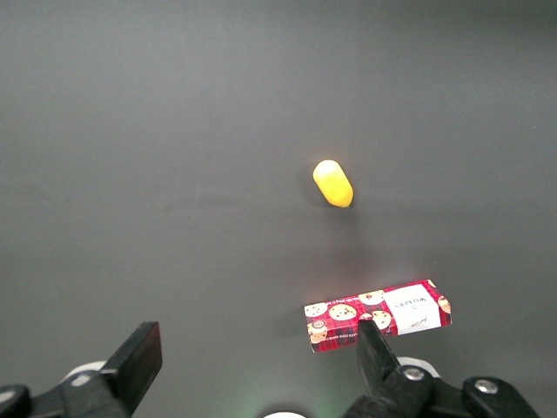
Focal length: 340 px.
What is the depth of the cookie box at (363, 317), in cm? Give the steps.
Physical span ≈ 25.6 cm
Opposite edges: (307, 329), (446, 300)
Span in pixels = √((446 − 307)² + (329 − 300)²) = 142 px
Depth = focal length × physical span ÷ span in pixels = 340 × 25.6 ÷ 142 = 61.3 cm
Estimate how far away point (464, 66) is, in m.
0.541
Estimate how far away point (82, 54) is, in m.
0.536
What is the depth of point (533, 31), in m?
0.530
